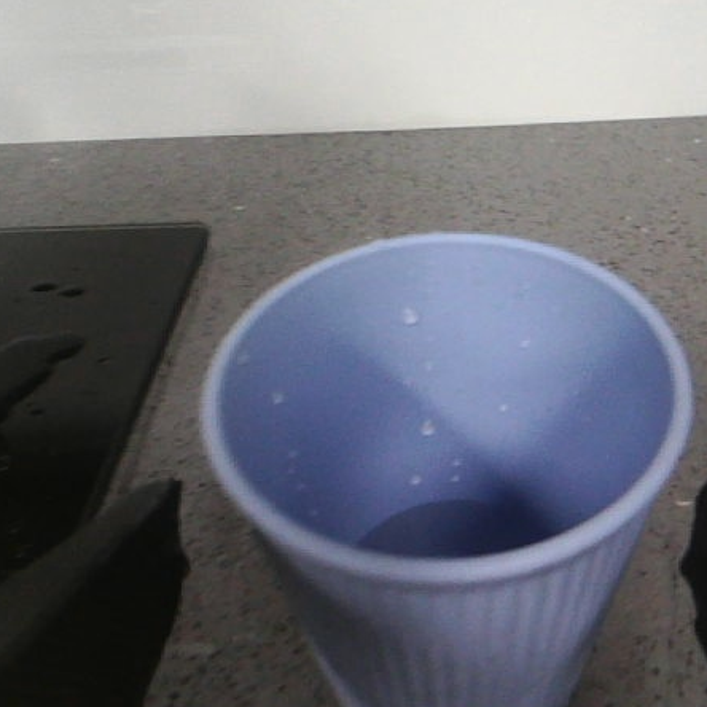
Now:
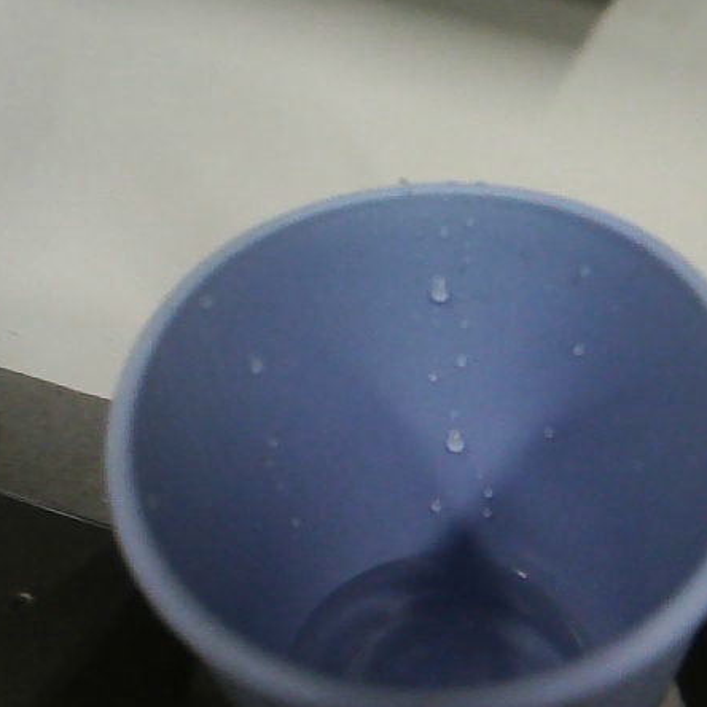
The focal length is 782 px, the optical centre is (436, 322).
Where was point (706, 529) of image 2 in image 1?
on the gripper
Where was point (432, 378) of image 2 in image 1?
moved
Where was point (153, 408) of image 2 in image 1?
on the gripper
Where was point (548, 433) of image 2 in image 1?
moved
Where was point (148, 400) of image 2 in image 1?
on the gripper
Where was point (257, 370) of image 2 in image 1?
moved
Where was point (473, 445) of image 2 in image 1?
moved
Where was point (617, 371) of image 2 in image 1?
moved
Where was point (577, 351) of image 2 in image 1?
moved
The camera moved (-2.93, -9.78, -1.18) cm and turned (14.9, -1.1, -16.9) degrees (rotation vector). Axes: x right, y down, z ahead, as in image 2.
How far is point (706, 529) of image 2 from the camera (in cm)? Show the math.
Match in image 1: it moves with the camera, so can't triangulate
Depth ≈ 9.5 cm
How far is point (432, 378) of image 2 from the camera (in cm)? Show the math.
Match in image 1: it moved, so can't triangulate
Depth ≈ 14.2 cm
